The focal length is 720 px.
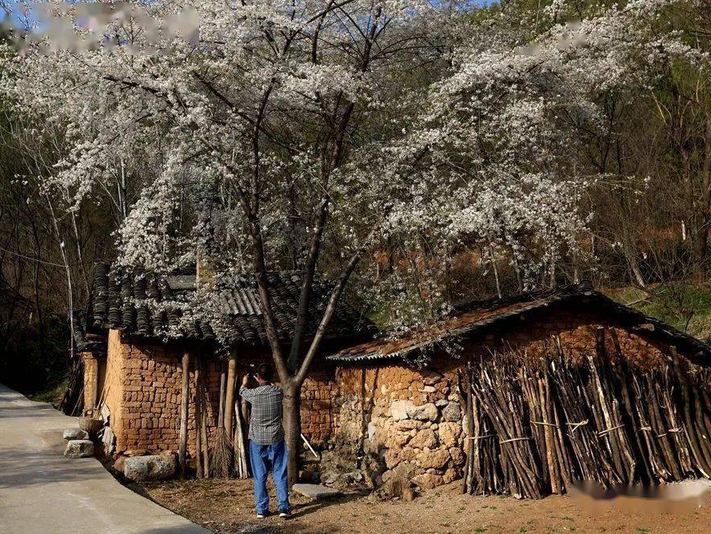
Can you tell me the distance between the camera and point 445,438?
10404 mm

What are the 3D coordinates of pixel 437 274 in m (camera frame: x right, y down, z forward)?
(1.36, 0.12, 12.03)

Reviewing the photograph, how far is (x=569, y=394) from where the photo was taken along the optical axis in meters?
9.52

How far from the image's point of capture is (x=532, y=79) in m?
11.5

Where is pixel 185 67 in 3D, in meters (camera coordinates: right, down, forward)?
(-2.45, -2.87, 10.40)

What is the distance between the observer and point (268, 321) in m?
11.5

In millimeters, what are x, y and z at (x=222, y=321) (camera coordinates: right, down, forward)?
(-2312, 947, 12551)

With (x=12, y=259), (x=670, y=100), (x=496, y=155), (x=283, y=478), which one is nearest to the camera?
(x=283, y=478)

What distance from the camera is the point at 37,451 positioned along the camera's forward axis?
12.4 meters

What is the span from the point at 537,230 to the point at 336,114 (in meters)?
3.77

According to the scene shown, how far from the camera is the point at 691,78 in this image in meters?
20.5

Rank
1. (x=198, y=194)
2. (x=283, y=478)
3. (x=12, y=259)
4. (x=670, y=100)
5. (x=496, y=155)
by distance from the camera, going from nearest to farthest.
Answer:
(x=283, y=478) → (x=496, y=155) → (x=198, y=194) → (x=670, y=100) → (x=12, y=259)

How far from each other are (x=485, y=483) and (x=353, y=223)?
471 centimetres

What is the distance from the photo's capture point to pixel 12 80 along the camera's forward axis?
39.3 feet

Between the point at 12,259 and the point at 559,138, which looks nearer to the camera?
the point at 559,138

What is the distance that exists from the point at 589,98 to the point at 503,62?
17.3ft

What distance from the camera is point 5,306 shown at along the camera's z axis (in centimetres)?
3515

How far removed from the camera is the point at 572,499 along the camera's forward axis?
9.01 meters

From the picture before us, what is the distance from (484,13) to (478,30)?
2.72 metres

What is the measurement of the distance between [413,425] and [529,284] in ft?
28.1

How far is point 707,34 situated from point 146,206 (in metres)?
14.9

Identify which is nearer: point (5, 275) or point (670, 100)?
point (670, 100)

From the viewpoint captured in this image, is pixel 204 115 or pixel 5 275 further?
pixel 5 275
